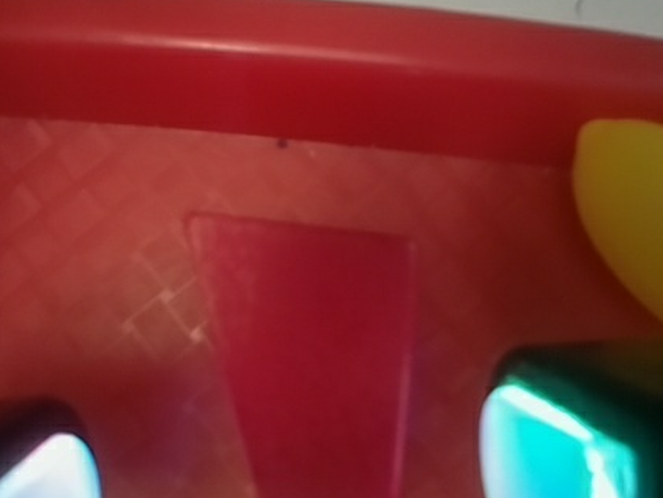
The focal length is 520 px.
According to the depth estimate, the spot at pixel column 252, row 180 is 8.7 cm from the camera.
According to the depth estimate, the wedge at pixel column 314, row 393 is 8.1 cm from the camera.
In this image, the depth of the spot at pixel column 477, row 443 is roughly 8.5 cm.
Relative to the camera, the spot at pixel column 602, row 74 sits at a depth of 7.6 cm.
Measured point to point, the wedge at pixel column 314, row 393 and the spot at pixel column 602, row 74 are 6.4 cm apart.
